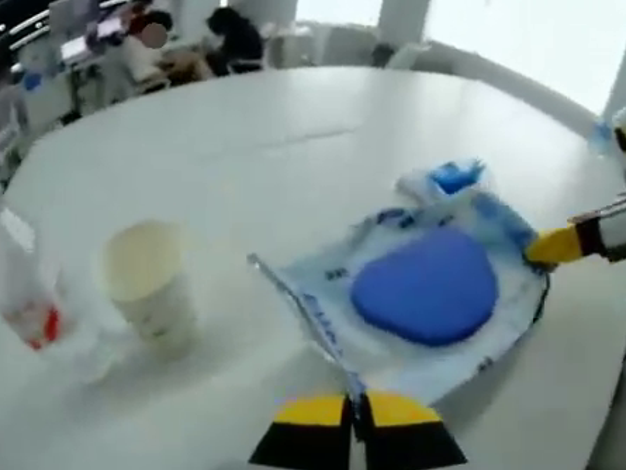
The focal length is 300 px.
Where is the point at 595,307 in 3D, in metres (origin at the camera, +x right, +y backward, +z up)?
(0.354, -0.242, -0.082)

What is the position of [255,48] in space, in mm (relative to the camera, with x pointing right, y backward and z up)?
(-527, -2115, 1553)

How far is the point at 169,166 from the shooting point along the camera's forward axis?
0.409m

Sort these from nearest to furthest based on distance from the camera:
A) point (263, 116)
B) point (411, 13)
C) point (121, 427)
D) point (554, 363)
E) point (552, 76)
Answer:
point (121, 427) → point (554, 363) → point (263, 116) → point (552, 76) → point (411, 13)

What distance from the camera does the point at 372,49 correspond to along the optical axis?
2.244 metres

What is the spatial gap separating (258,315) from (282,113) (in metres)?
0.478

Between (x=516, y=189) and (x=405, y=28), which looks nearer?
(x=516, y=189)

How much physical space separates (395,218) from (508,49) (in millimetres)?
2618

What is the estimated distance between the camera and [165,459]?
0.451 ft

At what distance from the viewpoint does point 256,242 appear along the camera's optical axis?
0.965 ft

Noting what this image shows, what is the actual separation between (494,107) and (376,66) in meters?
1.682

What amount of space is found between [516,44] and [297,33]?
2121 millimetres

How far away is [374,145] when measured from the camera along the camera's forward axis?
1.605 ft

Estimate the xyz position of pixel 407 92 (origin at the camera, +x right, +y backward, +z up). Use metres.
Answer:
(0.290, -0.867, 0.476)

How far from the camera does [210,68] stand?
7.014 feet

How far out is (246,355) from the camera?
0.668 ft

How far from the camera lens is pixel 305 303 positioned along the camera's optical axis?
0.161m

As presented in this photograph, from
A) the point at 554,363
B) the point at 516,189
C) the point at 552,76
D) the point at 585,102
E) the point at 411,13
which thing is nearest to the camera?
the point at 554,363

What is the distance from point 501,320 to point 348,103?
645 mm

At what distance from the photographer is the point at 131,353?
0.194 m

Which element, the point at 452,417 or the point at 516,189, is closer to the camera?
the point at 452,417

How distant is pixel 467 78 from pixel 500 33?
1.837 feet

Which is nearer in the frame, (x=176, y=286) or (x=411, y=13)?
(x=176, y=286)
